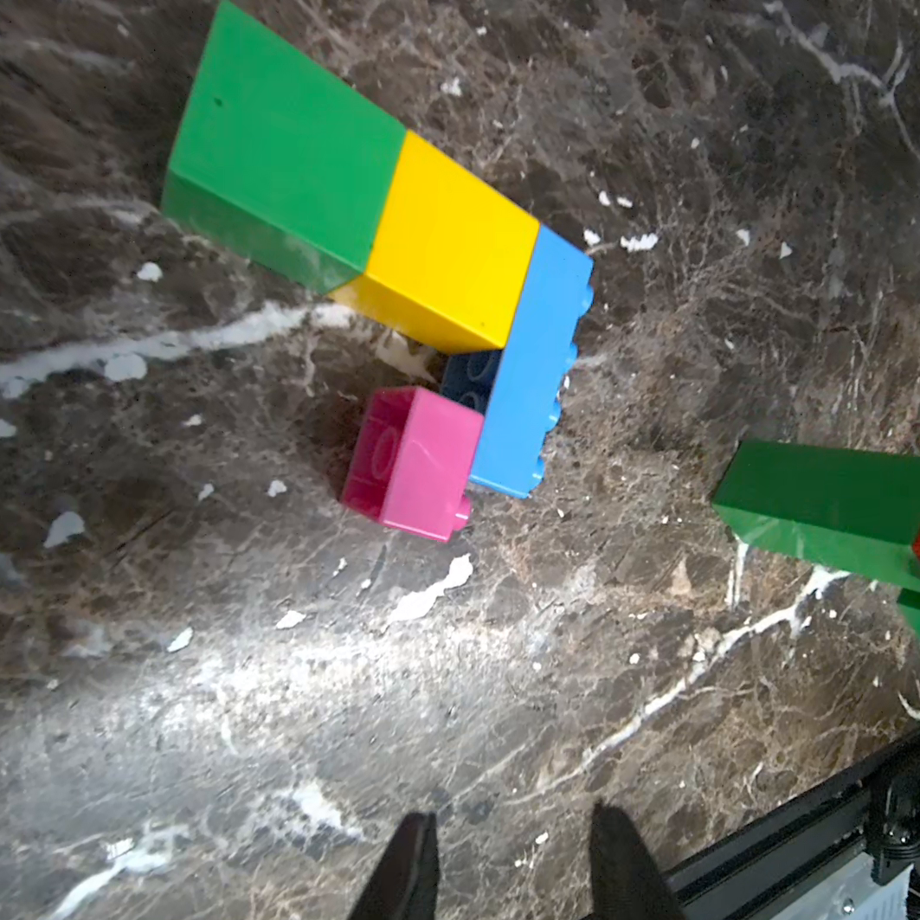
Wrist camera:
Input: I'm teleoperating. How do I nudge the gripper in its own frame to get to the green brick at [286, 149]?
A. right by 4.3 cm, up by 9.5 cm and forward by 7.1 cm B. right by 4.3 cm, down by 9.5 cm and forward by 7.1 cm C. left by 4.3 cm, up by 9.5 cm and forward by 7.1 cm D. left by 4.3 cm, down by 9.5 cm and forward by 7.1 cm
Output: C.
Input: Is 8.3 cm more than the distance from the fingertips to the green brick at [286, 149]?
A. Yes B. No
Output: B.
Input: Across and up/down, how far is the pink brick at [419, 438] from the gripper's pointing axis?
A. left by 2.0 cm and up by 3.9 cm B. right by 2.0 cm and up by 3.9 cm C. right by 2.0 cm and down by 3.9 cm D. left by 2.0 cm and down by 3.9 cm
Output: A.
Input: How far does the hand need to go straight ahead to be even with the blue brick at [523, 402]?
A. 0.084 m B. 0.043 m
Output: A.
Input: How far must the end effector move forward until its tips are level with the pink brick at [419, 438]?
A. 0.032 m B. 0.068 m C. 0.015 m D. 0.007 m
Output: B.
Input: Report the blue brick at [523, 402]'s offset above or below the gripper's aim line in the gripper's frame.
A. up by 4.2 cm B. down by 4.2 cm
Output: A.
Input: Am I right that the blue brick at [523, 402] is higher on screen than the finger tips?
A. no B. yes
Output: B.
